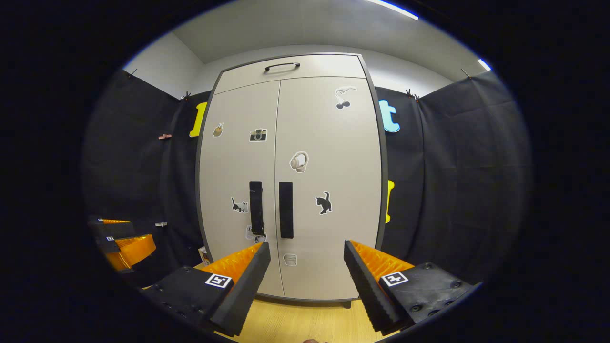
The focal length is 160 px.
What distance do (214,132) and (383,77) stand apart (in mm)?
1138

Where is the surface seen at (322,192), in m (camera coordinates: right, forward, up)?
(0.039, 0.350, -0.046)

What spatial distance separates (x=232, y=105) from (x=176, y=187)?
30.72 inches

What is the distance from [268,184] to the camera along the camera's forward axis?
37.7cm

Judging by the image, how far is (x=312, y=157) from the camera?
1.170ft

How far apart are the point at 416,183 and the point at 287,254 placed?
28.87 inches

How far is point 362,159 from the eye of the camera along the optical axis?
13.29 inches

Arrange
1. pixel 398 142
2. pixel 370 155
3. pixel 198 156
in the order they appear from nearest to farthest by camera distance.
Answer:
pixel 370 155, pixel 198 156, pixel 398 142

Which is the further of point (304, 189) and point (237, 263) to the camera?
point (304, 189)

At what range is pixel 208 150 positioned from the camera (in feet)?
1.356

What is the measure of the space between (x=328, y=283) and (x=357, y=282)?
0.383 meters

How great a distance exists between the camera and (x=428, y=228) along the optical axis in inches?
23.69

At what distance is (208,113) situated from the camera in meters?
0.412

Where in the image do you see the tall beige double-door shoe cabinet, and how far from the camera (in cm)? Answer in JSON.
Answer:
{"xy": [290, 190], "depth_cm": 32.8}

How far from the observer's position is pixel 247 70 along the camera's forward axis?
0.406m

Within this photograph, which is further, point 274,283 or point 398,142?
point 398,142

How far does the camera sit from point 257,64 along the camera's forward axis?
40.1 cm

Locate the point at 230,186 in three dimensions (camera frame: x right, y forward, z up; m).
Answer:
(-0.218, 0.405, -0.038)
